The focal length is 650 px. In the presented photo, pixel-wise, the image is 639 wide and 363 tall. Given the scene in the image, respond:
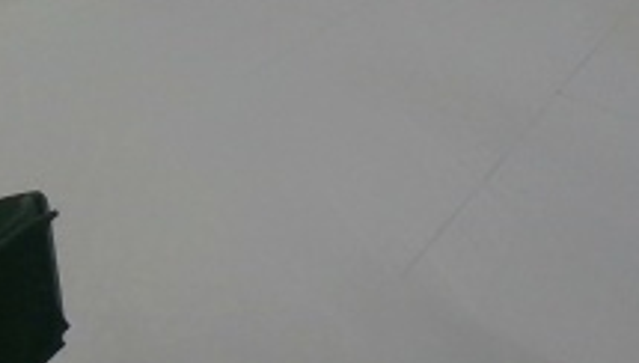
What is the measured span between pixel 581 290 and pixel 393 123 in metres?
0.10

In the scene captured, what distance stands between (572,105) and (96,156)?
197mm

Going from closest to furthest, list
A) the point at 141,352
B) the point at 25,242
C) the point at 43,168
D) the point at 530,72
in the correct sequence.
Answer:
1. the point at 25,242
2. the point at 141,352
3. the point at 43,168
4. the point at 530,72

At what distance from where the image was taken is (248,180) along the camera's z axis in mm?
235

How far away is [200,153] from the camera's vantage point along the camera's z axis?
248 mm

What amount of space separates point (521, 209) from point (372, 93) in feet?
0.29

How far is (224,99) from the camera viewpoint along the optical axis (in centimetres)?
27.9

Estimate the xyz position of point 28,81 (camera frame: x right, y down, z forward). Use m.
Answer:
(-0.130, -0.045, 0.289)

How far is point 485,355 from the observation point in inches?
6.95

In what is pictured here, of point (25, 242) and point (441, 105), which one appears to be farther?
point (441, 105)

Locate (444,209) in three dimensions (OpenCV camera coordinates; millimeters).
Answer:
(43, 10, 224)

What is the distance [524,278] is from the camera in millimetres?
200

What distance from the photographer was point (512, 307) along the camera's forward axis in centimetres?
19.0

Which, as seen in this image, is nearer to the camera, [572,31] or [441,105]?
[441,105]

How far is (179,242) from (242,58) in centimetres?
12.5

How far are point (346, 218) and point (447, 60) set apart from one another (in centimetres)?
12.4

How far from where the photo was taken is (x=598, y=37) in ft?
1.08

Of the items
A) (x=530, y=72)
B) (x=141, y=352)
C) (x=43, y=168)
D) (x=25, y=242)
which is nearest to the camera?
(x=25, y=242)

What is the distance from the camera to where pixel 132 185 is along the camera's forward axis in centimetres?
23.2

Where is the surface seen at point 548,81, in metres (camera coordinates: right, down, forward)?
(0.104, -0.045, 0.294)

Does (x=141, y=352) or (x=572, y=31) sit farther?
(x=572, y=31)

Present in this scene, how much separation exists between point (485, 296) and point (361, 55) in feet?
0.50

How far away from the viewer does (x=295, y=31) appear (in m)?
0.33
